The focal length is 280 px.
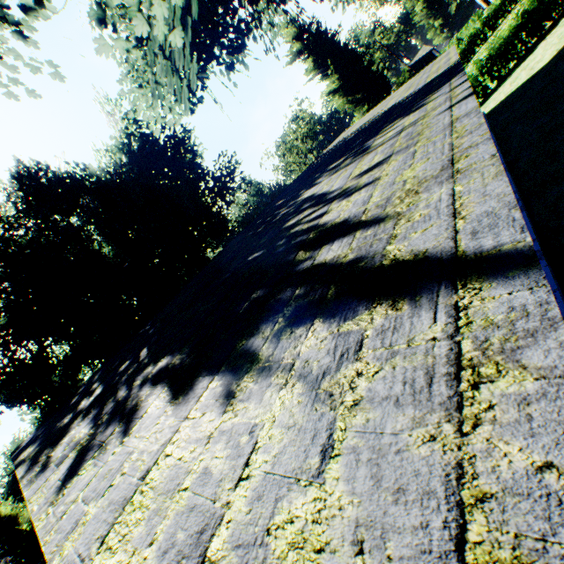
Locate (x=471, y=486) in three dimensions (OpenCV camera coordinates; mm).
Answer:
(391, 420, 580)

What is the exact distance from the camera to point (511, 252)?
3.30 feet

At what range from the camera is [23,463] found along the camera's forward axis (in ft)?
11.5

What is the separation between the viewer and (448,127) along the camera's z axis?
2.87 metres

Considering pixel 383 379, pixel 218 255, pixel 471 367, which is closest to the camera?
pixel 471 367

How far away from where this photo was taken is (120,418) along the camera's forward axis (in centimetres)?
241

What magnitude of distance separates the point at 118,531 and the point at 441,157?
3087 millimetres

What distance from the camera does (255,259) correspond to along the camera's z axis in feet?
13.4

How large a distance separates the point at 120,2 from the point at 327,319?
238 inches

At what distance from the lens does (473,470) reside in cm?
60

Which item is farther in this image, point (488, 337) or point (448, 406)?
point (488, 337)

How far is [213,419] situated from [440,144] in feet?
9.45

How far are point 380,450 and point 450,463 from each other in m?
0.18

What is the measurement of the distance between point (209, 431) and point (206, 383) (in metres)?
0.47

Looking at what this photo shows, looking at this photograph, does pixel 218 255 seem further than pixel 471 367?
Yes

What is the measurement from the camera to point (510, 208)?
120 centimetres

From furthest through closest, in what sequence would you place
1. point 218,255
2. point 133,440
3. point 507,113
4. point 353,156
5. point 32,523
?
point 32,523, point 507,113, point 218,255, point 353,156, point 133,440

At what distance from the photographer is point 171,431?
1621mm

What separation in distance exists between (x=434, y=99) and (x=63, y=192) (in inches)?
824

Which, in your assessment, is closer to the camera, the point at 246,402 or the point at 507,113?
the point at 246,402

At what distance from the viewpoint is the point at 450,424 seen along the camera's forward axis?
70cm

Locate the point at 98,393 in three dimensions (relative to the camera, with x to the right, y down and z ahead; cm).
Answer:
(-252, 153, 387)

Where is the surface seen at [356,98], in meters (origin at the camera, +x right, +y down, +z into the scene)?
(9.04, -22.30, 34.22)
